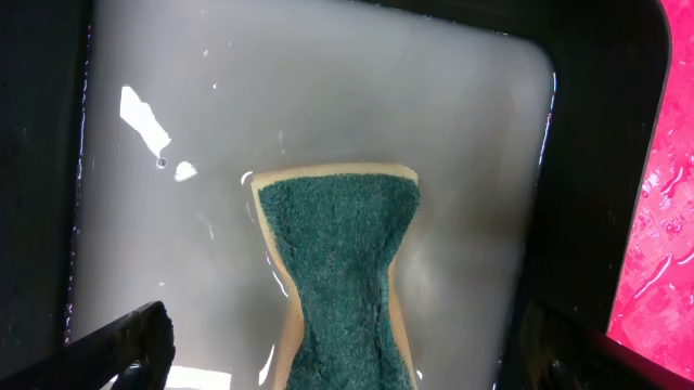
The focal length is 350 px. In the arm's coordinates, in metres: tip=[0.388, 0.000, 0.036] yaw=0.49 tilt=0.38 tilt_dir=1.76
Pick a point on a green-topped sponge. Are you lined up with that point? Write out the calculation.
Green-topped sponge: pixel (342, 271)
Where the gripper would land: (337, 295)
Error right in the image ~ 0.001 m
Error up in the image ~ 0.008 m
Image right, in the arm's axes = (cos(yaw), sin(yaw)) = (cos(0.49), sin(0.49)) = (0.882, 0.471)
Image up, in the arm's axes = (-sin(yaw), cos(yaw)) = (-0.471, 0.882)
Move = error right * image right + error up * image up = 0.001 * (0.882, 0.471) + 0.008 * (-0.471, 0.882) = (-0.003, 0.008) m
Target = tip + move = (0.388, 0.000) + (-0.003, 0.008) = (0.385, 0.008) m
Distance to move = sqrt((-0.003)**2 + 0.008**2) = 0.009 m
Lined up (within 0.02 m)? 0.009 < 0.02, so yes
